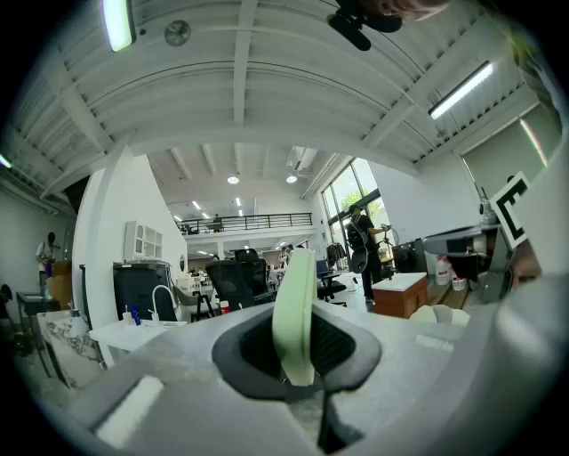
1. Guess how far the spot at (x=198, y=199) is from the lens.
Relative to the camera, the spot at (x=198, y=199) sits at a depth of 6.1 m.
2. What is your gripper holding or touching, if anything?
A pale green, flat object
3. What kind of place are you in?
You could call it a large, white-walled indoor workspace with a high ceiling, desks and office chairs.
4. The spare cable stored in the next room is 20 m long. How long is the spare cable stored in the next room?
20 m
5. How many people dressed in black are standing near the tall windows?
There is one person in black standing near the tall windows.
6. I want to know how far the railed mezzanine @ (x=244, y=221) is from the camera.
The scene depth at the railed mezzanine @ (x=244, y=221) is 6.6 m.
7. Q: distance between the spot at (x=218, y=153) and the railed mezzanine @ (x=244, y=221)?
The vector from the spot at (x=218, y=153) to the railed mezzanine @ (x=244, y=221) has a length of 3.5 m.
